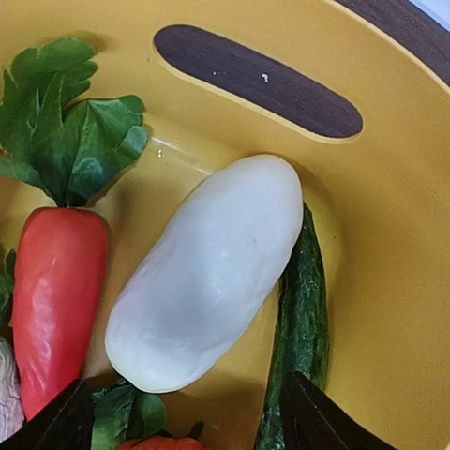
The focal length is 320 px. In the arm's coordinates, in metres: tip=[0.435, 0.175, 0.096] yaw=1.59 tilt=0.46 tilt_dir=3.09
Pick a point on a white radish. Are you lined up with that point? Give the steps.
White radish: pixel (197, 292)
Where the gripper would land: (182, 359)
Error right in the picture ≈ 0.006 m
Error up in the picture ≈ 0.029 m
Picture right, in the arm's axes = (cos(yaw), sin(yaw)) = (cos(1.59), sin(1.59)) = (-0.019, 1.000)
Picture up, in the arm's axes = (-sin(yaw), cos(yaw)) = (-1.000, -0.019)
Move = error right * picture right + error up * picture up = 0.006 * (-0.019, 1.000) + 0.029 * (-1.000, -0.019) = (-0.029, 0.005) m
Target = tip + move = (0.435, 0.175) + (-0.029, 0.005) = (0.406, 0.180) m
Length of the move = sqrt((-0.029)^2 + 0.005^2) = 0.029 m
Lined up (within 0.02 m)? 0.029 >= 0.02, so no
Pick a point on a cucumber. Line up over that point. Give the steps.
Cucumber: pixel (301, 346)
Where the gripper would land: (182, 359)
Error right in the picture ≈ 0.057 m
Error up in the picture ≈ -0.003 m
Picture right, in the arm's axes = (cos(yaw), sin(yaw)) = (cos(1.59), sin(1.59)) = (-0.019, 1.000)
Picture up, in the arm's axes = (-sin(yaw), cos(yaw)) = (-1.000, -0.019)
Move = error right * picture right + error up * picture up = 0.057 * (-0.019, 1.000) + (-0.003) * (-1.000, -0.019) = (0.002, 0.057) m
Target = tip + move = (0.435, 0.175) + (0.002, 0.057) = (0.437, 0.232) m
Length of the move = sqrt(0.002^2 + 0.057^2) = 0.057 m
Lined up before moving (within 0.02 m)? 0.057 >= 0.02, so no
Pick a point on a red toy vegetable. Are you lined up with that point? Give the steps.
Red toy vegetable: pixel (66, 152)
Where the gripper would land: (182, 359)
Error right in the picture ≈ -0.053 m
Error up in the picture ≈ 0.090 m
Picture right, in the arm's axes = (cos(yaw), sin(yaw)) = (cos(1.59), sin(1.59)) = (-0.019, 1.000)
Picture up, in the arm's axes = (-sin(yaw), cos(yaw)) = (-1.000, -0.019)
Move = error right * picture right + error up * picture up = -0.053 * (-0.019, 1.000) + 0.090 * (-1.000, -0.019) = (-0.089, -0.055) m
Target = tip + move = (0.435, 0.175) + (-0.089, -0.055) = (0.346, 0.120) m
Length of the move = sqrt((-0.089)^2 + (-0.055)^2) = 0.105 m
Lined up (within 0.02 m)? 0.105 >= 0.02, so no
